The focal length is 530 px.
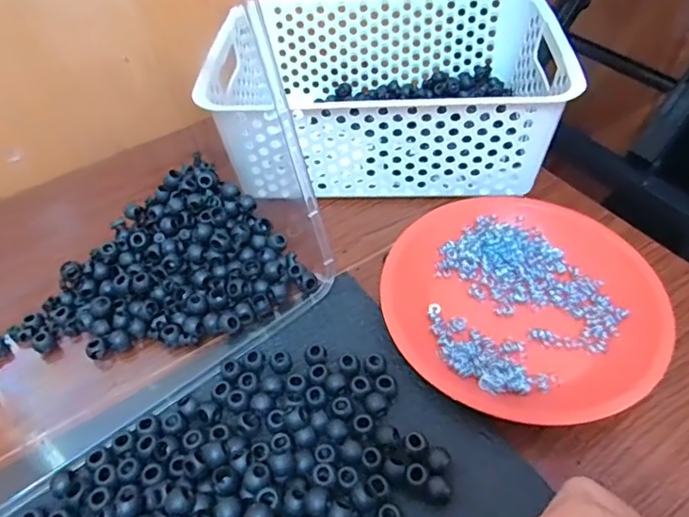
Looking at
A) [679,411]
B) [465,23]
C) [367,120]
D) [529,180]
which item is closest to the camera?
[679,411]

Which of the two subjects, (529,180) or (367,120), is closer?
(367,120)

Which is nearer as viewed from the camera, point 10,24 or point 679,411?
point 679,411

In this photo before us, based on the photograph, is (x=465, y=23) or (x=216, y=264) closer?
(x=216, y=264)

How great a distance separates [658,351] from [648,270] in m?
0.066

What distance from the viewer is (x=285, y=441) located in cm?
33.3

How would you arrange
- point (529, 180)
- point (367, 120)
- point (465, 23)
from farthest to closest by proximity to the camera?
point (465, 23) > point (529, 180) > point (367, 120)

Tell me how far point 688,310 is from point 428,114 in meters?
0.245

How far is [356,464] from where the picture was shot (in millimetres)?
318

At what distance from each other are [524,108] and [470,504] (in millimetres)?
279

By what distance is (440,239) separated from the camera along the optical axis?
0.436 meters

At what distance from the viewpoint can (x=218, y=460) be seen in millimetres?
310

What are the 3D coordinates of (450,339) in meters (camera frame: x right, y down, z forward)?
(0.076, 0.058, 0.382)

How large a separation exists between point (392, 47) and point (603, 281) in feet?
1.073

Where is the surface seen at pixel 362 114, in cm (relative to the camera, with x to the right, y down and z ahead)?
(1.5, -11.5, 41.5)

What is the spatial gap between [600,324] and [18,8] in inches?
21.34

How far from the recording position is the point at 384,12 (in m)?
0.539

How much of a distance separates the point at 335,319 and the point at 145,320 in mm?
141

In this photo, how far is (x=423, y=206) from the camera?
1.591ft

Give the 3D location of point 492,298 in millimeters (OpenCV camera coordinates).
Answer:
(114, 30, 407)

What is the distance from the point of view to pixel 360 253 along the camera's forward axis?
0.457 metres

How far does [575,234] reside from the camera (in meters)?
0.426

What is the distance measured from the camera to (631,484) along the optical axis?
32.0 centimetres
